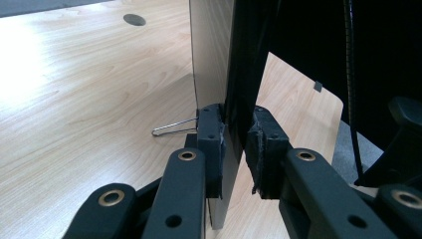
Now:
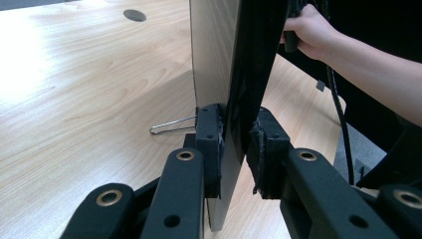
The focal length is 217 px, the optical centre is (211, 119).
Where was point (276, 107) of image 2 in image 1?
[275, 107]
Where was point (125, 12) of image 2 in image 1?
[125, 17]
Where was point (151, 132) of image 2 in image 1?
[153, 134]
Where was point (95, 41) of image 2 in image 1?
[96, 45]
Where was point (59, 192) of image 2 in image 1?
[65, 194]
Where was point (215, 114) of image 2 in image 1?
[216, 113]
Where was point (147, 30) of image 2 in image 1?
[147, 34]
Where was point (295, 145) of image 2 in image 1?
[293, 145]
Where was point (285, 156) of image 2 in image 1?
on the gripper
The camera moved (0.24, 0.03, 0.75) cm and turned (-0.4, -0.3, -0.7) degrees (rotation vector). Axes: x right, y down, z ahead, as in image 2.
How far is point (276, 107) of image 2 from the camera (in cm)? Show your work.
Same point in image 1: (275, 107)
Lens distortion: small
Without the rotation = (275, 107) rotated by (0.4, 0.3, 0.7) degrees = (276, 106)
Disparity in y = 106 - 107 = -1 px, too small to triangulate
Estimated depth: about 44.7 cm
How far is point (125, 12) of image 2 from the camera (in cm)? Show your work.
Same point in image 1: (125, 17)
Lens distortion: small
Without the rotation = (125, 17) rotated by (0.4, 0.3, 0.7) degrees = (127, 14)
Disparity in x = 127 - 125 = 2 px, too small to triangulate
Estimated depth: about 47.6 cm
